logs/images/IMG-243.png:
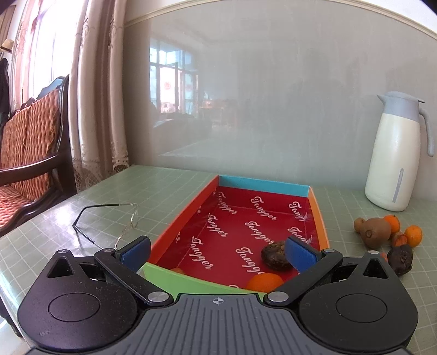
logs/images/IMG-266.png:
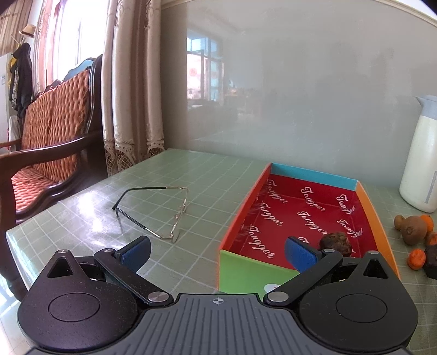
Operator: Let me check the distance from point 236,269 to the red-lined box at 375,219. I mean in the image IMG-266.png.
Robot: Somewhere around 0.189 m.
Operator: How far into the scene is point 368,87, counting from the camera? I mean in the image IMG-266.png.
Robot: Somewhere near 0.368 m.
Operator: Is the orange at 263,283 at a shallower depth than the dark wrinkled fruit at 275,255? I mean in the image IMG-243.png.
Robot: Yes.
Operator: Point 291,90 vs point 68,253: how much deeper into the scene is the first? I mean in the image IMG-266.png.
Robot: Point 291,90 is 0.396 m farther back.
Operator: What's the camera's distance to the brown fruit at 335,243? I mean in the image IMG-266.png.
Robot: Roughly 0.209 m.
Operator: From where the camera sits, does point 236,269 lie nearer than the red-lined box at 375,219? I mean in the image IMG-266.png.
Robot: Yes.
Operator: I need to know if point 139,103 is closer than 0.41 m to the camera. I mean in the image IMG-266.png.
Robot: No.
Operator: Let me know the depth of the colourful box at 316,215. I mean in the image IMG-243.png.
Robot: Around 0.250 m.
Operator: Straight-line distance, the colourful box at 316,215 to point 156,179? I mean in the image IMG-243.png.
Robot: Approximately 0.395 m.
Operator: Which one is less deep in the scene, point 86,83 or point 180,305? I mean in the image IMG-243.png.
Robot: Looks like point 180,305.
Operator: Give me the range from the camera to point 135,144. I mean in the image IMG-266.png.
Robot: Somewhere near 0.633 m.
